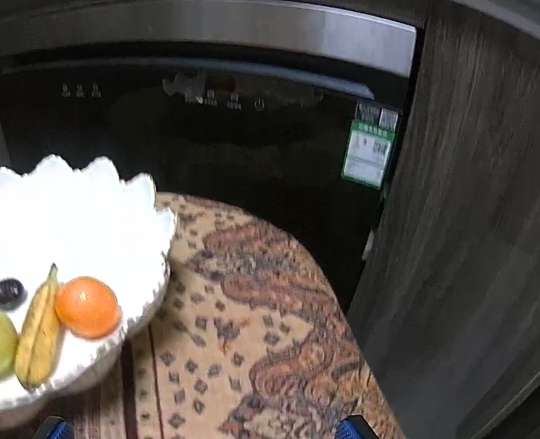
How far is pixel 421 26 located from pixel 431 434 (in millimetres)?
639

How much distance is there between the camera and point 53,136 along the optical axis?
50.3cm

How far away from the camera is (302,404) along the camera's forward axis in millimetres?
224

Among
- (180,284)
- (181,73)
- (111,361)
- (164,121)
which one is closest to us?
(111,361)

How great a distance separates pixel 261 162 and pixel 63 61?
0.303 m

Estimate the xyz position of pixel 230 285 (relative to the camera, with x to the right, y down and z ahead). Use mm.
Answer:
(-32, 54, 309)

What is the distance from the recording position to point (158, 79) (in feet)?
1.357

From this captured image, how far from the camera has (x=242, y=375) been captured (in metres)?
0.239

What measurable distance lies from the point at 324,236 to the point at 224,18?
0.891 ft

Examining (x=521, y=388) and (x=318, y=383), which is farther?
(x=521, y=388)

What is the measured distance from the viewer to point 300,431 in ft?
0.679

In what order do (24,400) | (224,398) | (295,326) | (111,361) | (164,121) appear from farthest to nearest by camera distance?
(164,121) > (295,326) > (224,398) > (111,361) > (24,400)

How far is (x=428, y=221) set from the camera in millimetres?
401

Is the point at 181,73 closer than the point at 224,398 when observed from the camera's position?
No

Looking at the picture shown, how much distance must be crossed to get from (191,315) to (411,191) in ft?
0.863

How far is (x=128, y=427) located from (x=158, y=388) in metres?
0.035

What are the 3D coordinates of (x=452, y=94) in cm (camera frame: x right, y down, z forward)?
(17.7, -12.9, 32.7)

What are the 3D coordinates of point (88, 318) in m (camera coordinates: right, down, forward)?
(-0.117, 0.061, 0.220)

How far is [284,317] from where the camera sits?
288 millimetres

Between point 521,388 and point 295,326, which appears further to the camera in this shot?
point 521,388

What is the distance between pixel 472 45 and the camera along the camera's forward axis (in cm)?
29.5

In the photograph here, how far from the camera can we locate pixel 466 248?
1.307ft

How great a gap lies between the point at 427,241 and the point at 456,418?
354mm
